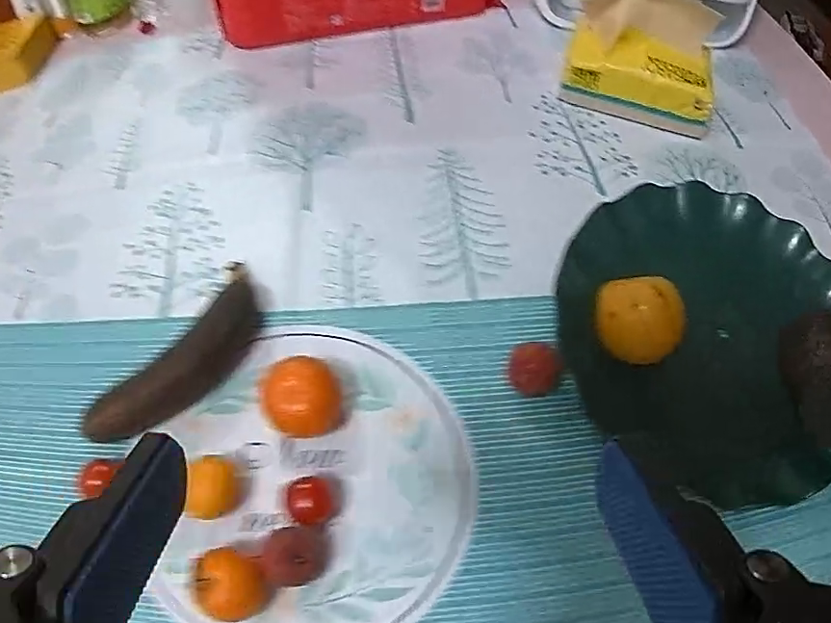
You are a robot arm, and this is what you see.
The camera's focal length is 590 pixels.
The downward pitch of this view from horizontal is 57 degrees.
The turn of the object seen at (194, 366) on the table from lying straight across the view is 54 degrees.
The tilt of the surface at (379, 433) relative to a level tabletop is 0 degrees.
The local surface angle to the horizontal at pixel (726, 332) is 1 degree.
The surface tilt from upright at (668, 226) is 67 degrees.
